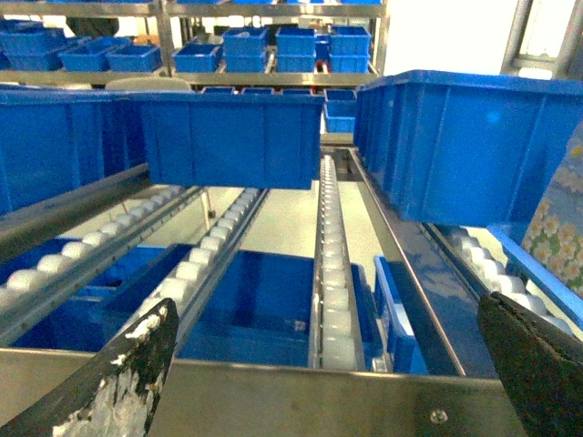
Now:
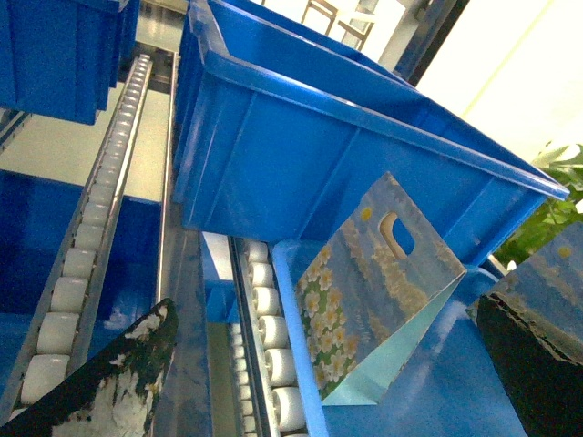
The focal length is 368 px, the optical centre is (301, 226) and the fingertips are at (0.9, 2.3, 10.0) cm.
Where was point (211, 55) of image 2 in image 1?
[413, 71]
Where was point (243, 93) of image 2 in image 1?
[439, 92]
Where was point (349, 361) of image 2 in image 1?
out of view
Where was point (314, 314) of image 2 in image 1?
[549, 259]
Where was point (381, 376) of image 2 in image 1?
out of view
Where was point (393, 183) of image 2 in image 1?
out of view
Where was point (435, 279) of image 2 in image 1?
out of view
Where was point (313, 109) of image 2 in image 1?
[501, 88]
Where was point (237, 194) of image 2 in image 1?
[445, 179]
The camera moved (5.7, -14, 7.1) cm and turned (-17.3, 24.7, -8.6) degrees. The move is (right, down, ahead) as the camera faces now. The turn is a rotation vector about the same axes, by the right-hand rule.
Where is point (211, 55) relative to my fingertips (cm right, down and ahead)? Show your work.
In image 1: (413, 71)
Lens distortion: small
Corrected for the turn = (413, 71) rotated by (17.3, -24.7, 8.6) degrees = (290, -61)
Parallax in y = -61 - 55 = -116 px
Pixels from centre = -61 - 226 = -287 px
Depth = (focal length × move down - pixels from centre × move ahead) / parallax = (368 × (-14) - (-287) × 7.1) / (-116) = (-5152 - (-2037.7)) / (-116) = -3114.3 / (-116) = 26.8 cm
Right of the camera ≈ -6.6 cm
Down from the camera ≈ -12.6 cm
From the fingertips = (right, down, depth) - fingertips = (-6.6, -12.6, 26.8) - (0.9, 2.3, 10.0) = (-7.5, -14.9, 16.8) cm
Between the fingers? no
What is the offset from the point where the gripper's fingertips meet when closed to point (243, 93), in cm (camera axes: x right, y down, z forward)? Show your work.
In image 1: (439, 92)
Lens distortion: small
Corrected for the turn = (439, 92) rotated by (17.3, -24.7, 8.6) degrees = (311, -23)
Parallax in y = -23 - 93 = -116 px
Pixels from centre = -23 - 226 = -249 px
Depth = (focal length × move down - pixels from centre × move ahead) / parallax = (368 × (-14) - (-249) × 7.1) / (-116) = (-5152 - (-1767.9)) / (-116) = -3384.1 / (-116) = 29.2 cm
Right of the camera = (x - centre x) × depth / focal length = (243 - 301) × 29.2 / 368 = -4.6 cm
Down from the camera = (y - centre y) × depth / focal length = (93 - 226) × 29.2 / 368 = -10.6 cm
From the fingertips = (right, down, depth) - fingertips = (-4.6, -10.6, 29.2) - (0.9, 2.3, 10.0) = (-5.5, -12.9, 19.2) cm
Between the fingers? no
